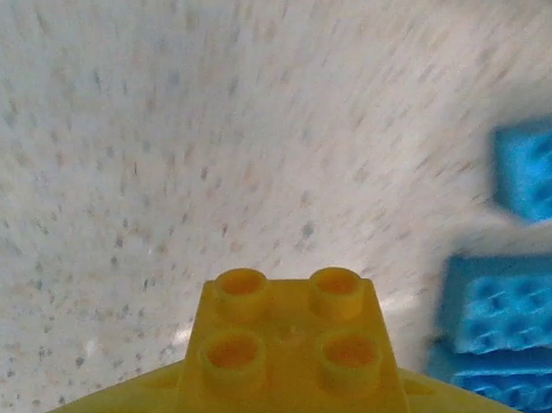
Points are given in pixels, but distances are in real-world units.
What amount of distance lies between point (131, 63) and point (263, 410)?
109 mm

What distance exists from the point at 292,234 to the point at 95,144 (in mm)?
71

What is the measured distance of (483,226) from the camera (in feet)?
0.574

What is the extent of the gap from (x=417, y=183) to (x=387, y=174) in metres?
0.013

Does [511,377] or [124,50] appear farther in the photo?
[511,377]

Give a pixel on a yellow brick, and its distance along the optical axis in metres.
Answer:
(291, 369), 0.069 metres

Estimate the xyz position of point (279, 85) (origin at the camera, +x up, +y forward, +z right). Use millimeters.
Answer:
(38, 145, 1)

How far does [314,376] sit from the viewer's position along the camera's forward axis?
0.222 ft

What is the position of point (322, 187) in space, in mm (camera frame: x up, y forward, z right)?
(6, 159, 16)

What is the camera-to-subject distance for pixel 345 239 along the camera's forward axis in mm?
166

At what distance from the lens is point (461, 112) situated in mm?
158

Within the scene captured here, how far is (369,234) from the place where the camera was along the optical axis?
0.168 meters

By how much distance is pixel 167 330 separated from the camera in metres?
0.166

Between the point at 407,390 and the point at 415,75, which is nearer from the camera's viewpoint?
the point at 407,390

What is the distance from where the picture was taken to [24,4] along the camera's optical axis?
0.415 ft

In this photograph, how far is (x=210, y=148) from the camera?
14.8 centimetres

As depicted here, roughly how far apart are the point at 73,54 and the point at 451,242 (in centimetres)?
14.5
